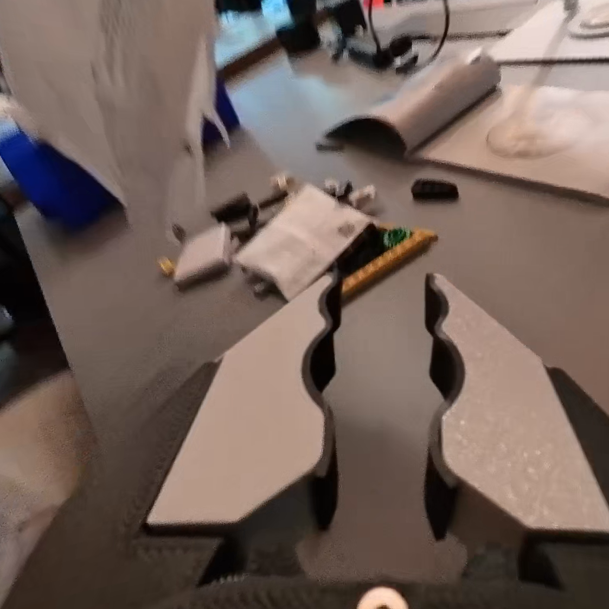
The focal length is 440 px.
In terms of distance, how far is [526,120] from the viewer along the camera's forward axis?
0.342m

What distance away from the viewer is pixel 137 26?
202mm

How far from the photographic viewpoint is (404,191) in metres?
0.358

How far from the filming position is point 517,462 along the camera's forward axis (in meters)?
0.066

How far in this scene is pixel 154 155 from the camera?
0.735 feet

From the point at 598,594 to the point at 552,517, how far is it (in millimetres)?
11

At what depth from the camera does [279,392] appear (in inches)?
3.47

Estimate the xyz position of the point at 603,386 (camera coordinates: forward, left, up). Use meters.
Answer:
(0.173, -0.135, -0.037)

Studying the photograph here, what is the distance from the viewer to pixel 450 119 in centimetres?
39.3

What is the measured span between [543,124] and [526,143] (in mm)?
27

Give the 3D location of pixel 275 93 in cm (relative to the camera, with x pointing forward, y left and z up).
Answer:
(73.1, 3.6, 33.8)

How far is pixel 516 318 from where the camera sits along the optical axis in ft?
0.721

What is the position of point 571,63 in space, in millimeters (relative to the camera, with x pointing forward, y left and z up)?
(386, -261, 234)

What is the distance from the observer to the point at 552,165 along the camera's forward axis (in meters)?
0.289
